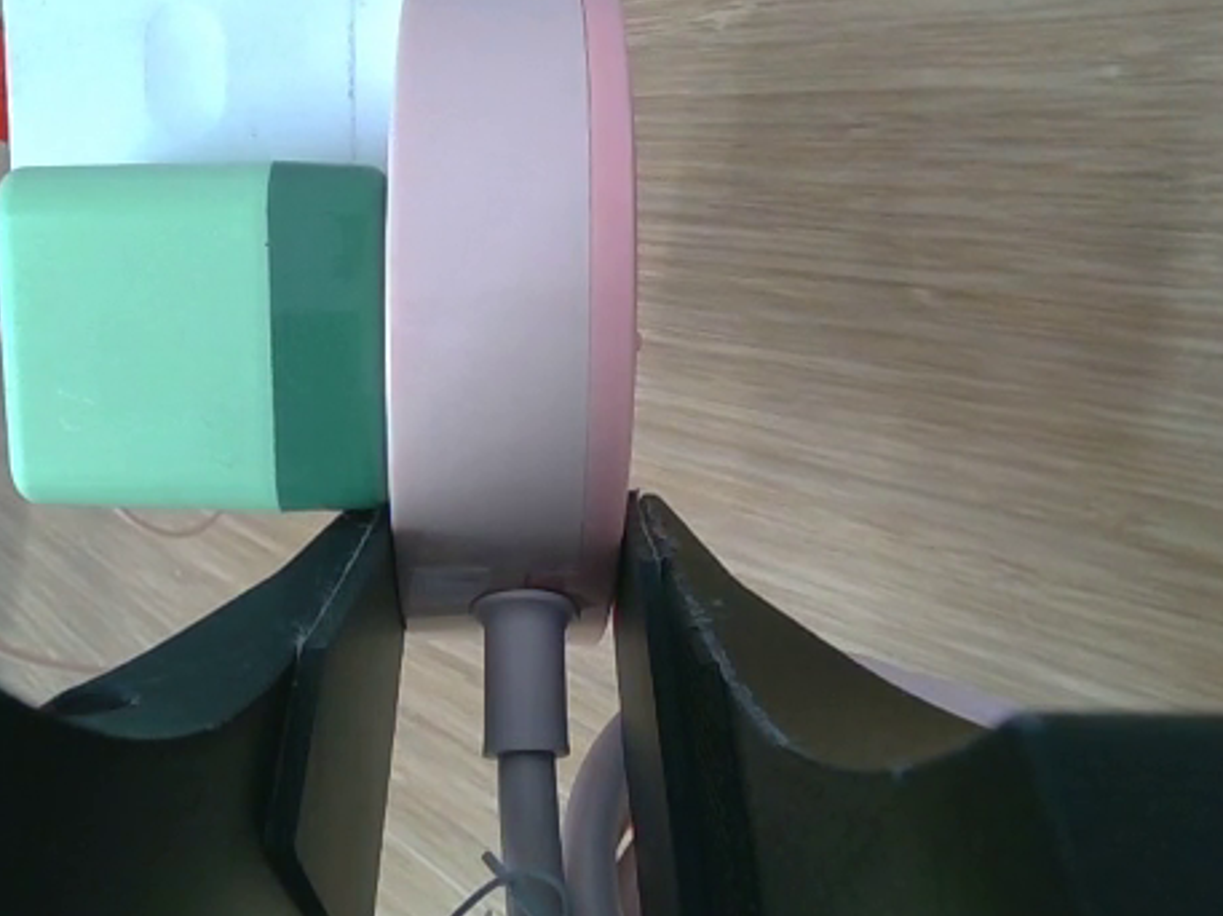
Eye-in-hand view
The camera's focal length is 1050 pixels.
Input: Edge to edge, how wide is the green plug at 180,330?
Output: 4.3 cm
Input: Which is at a greater distance from the camera, the socket or the white plug at 207,9?
Output: The white plug
